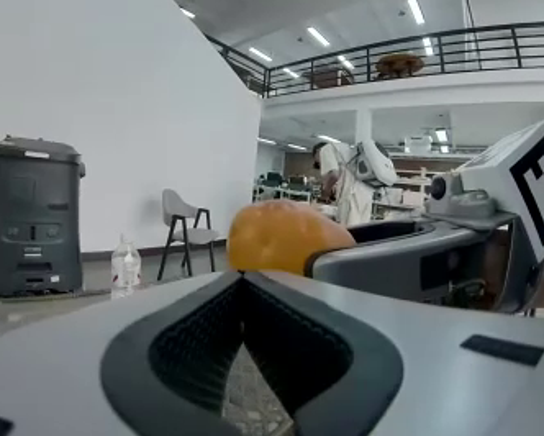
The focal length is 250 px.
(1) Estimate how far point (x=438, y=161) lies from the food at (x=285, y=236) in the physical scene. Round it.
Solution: About 21 ft.
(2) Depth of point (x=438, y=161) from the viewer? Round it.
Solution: It's 17 ft away.
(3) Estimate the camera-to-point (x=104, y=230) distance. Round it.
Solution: Approximately 7 ft.
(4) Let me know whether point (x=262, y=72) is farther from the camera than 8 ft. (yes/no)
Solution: Yes
